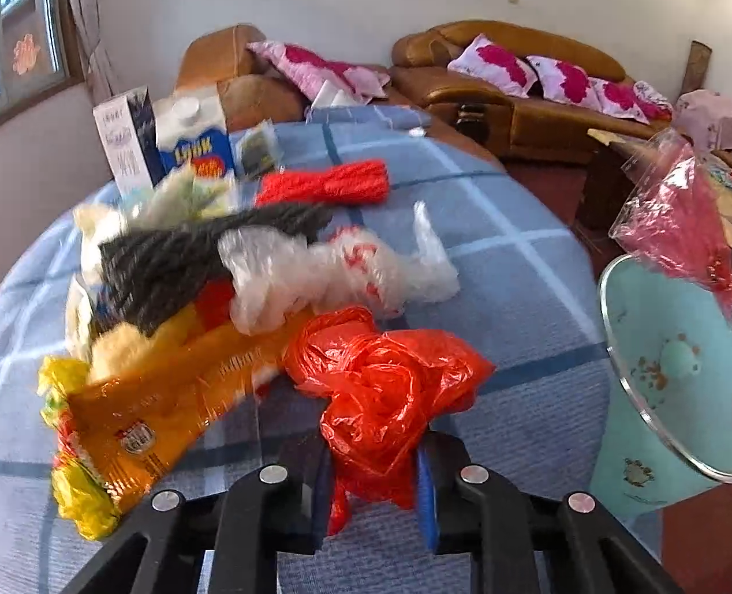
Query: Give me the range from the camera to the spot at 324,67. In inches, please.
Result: 47.1 inches.
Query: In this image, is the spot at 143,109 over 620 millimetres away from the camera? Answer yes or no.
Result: No.
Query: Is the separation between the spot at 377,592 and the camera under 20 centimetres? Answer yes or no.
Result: Yes.
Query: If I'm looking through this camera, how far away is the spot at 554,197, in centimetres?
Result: 154.9 centimetres.
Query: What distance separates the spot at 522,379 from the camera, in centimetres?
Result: 15.7 centimetres.
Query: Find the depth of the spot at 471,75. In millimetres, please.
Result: 1682 millimetres.
